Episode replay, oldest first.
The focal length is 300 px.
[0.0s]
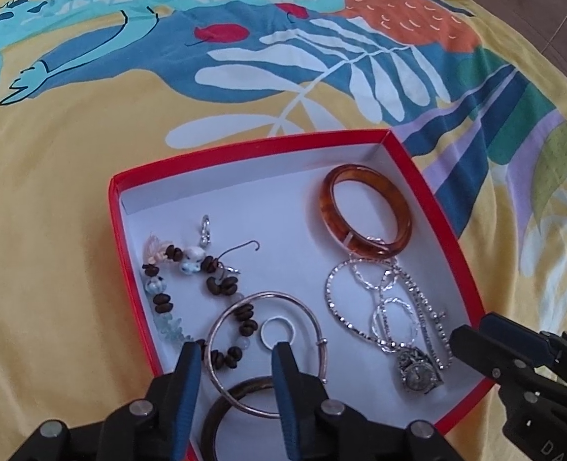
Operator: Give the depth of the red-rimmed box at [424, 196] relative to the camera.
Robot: about 21.0 cm
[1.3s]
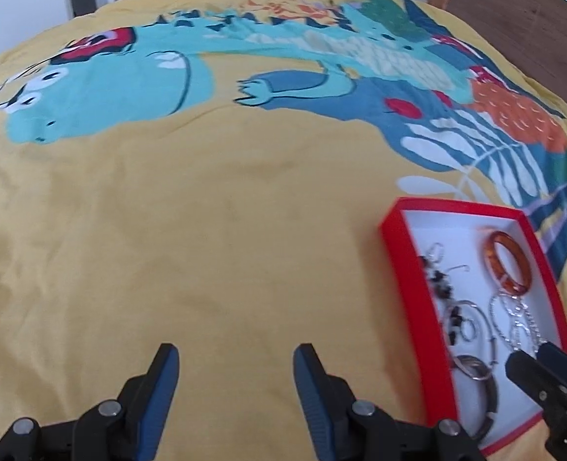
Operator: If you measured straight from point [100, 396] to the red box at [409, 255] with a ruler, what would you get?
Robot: about 23.5 cm
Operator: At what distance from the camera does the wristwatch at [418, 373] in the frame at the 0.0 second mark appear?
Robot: about 17.0 cm
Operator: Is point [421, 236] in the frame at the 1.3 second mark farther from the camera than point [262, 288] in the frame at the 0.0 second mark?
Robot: yes
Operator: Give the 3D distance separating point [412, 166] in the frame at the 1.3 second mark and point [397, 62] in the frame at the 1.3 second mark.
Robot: about 37.0 cm
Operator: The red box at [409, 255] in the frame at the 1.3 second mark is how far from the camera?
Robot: about 21.2 cm
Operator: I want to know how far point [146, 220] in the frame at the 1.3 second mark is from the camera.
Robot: about 22.5 cm
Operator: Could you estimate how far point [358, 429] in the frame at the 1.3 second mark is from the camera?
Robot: about 6.7 cm
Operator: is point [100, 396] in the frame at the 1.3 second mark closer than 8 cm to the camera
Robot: no
